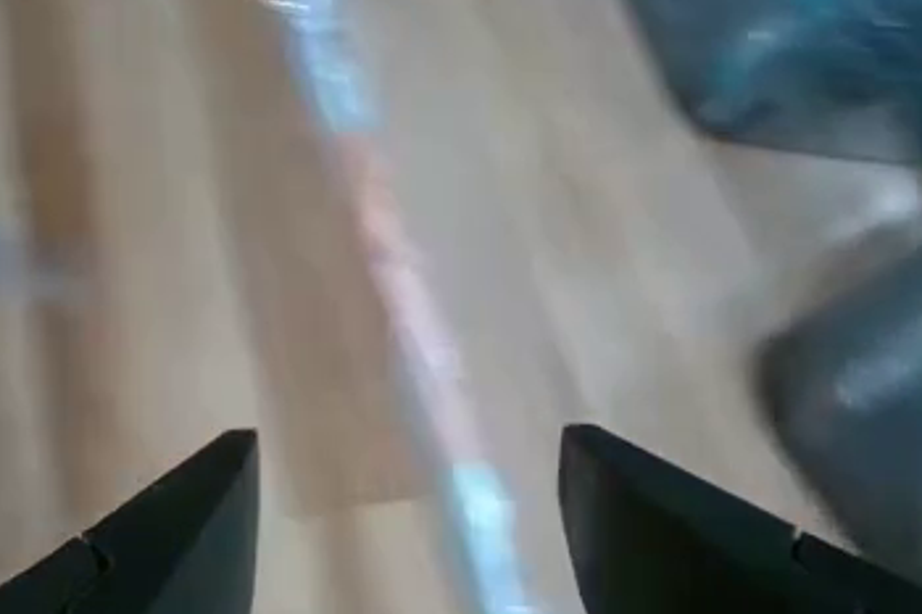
Prompt: The wrapper at (472, 507): how far in front of the fingers, along the direction the hand points?
Response: roughly 6.6 centimetres

Prompt: For the gripper to line up with the wrapper at (472, 507), what vertical move in the gripper's frame is needed?
Response: down: 5.1 centimetres

Prompt: Is the wrapper at (472, 507) sitting left or right of the fingertips?
Response: right

